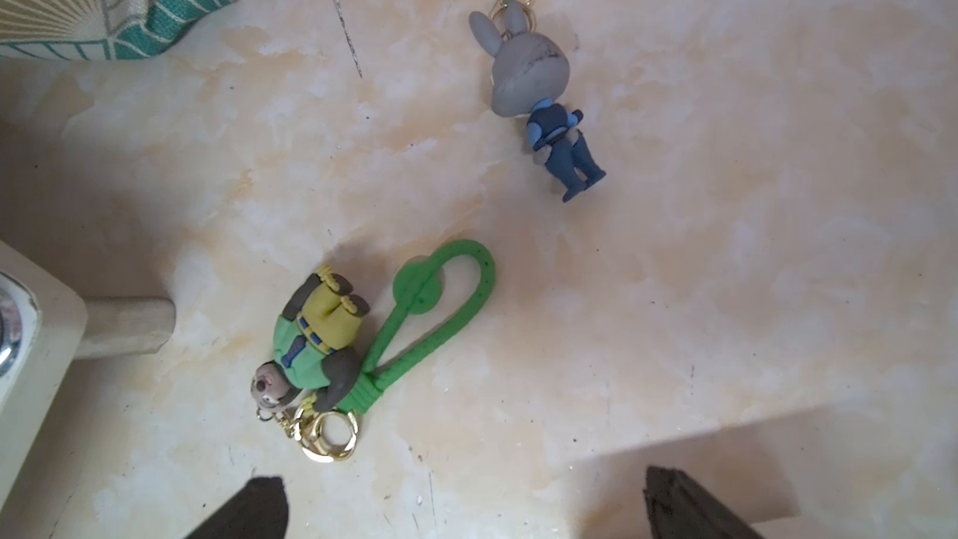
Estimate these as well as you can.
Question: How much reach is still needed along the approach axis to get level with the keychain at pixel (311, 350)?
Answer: 0.075 meters

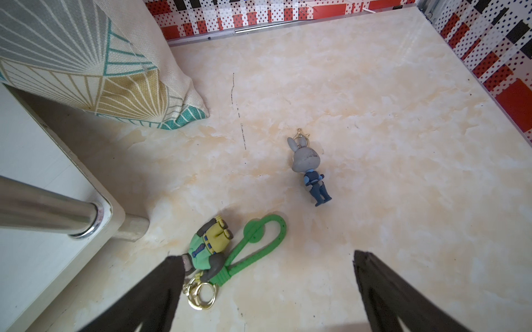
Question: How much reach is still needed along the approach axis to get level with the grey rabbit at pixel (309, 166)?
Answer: 0.131 meters

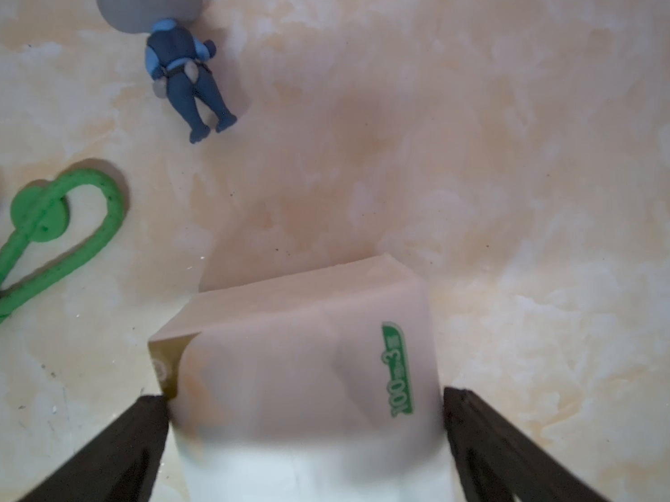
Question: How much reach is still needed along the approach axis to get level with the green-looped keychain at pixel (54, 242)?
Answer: 0.058 meters

